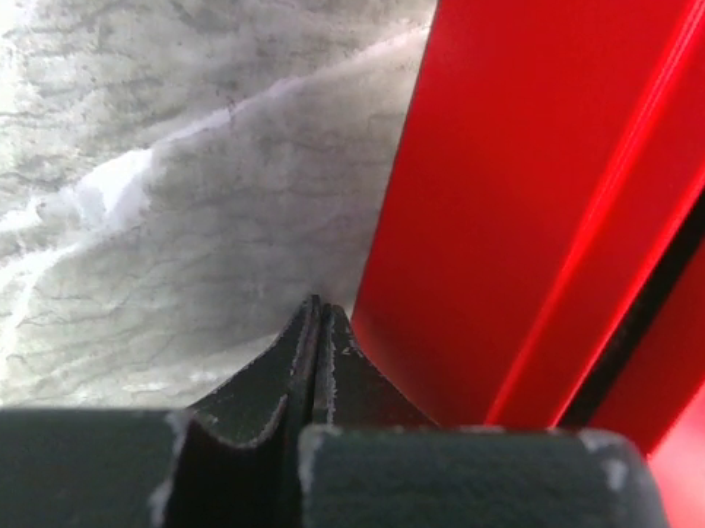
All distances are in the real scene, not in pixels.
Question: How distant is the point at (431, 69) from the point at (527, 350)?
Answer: 58 mm

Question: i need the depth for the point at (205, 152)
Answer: 113 mm

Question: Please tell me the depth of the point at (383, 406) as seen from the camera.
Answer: 84 mm

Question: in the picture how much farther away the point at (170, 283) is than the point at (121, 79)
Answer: 31 mm

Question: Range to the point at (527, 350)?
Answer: 99 mm

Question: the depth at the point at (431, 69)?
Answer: 114 mm

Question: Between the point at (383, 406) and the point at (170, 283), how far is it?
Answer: 66 mm

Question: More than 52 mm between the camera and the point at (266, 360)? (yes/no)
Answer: Yes

